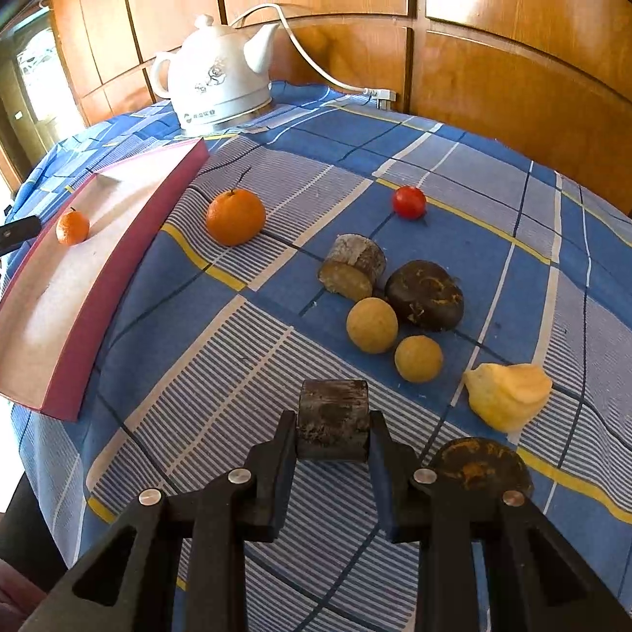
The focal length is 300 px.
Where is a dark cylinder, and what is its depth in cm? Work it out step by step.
Location: (332, 421)
Endpoints: (332, 461), (335, 379)
Span in the image = √((335 − 332)² + (461 − 379)²) = 82 px
Physical span ≈ 3.2 cm
Depth = focal length × physical span ÷ span in the image = 300 × 3.2 ÷ 82 = 11.7 cm
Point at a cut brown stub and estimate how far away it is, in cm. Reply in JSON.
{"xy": [353, 267], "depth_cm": 14.8}
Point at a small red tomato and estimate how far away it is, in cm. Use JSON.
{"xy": [409, 201], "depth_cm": 19.5}
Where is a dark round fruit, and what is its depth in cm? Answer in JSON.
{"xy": [426, 295], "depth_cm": 14.5}
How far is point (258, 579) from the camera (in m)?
0.098
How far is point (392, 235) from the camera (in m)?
0.199
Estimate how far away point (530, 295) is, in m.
0.171
